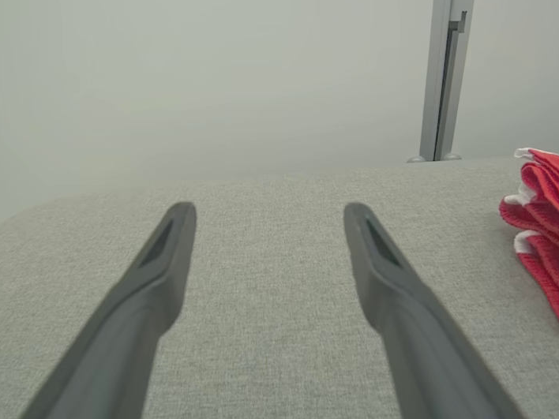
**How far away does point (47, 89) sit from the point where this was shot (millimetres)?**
Around 718 millimetres.

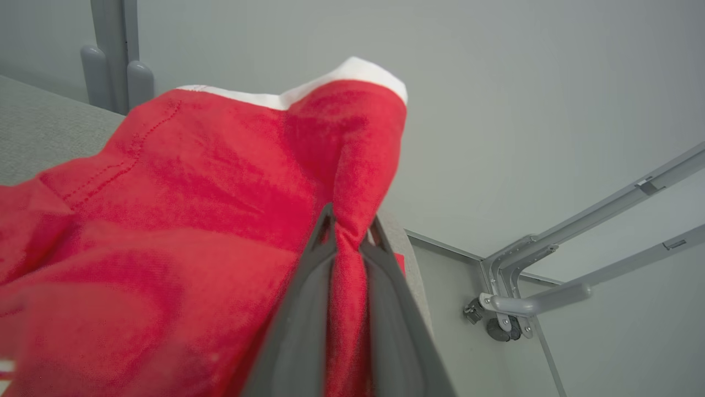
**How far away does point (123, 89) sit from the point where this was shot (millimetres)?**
Around 458 millimetres.

